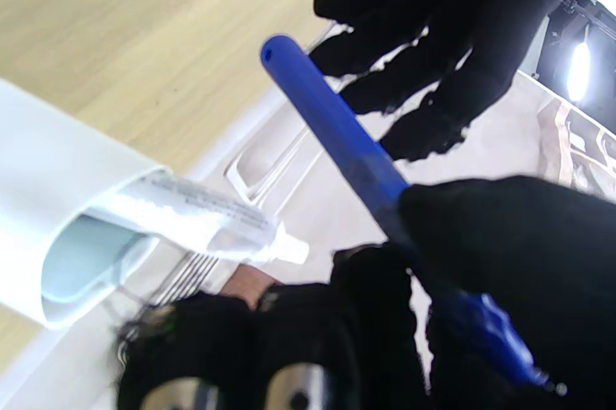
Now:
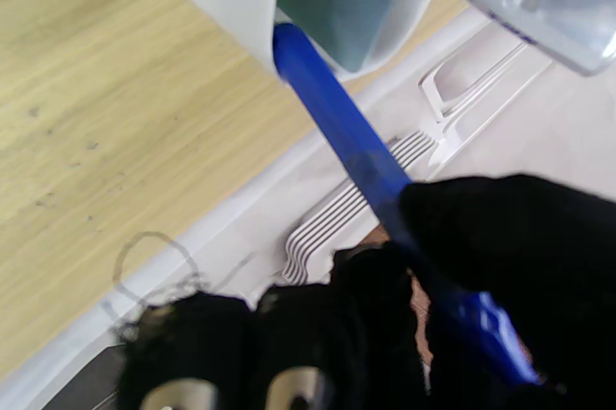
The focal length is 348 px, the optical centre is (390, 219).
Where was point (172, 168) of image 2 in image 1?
out of view
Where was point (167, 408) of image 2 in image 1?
on the gripper
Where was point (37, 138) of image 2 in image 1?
out of view
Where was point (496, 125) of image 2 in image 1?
[300, 195]
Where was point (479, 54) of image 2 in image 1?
[273, 138]
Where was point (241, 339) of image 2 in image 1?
on the gripper
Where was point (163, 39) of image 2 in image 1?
out of view
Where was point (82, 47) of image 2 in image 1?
out of view
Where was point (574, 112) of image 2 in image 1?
hidden
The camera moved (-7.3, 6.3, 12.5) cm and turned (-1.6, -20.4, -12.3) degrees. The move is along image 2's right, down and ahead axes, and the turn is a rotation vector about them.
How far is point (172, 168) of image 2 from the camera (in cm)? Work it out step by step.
In image 1: out of view, so can't triangulate
Estimated depth ≈ 26.6 cm
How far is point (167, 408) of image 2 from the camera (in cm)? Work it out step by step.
In image 1: it moves with the camera, so can't triangulate
Estimated depth ≈ 6.5 cm
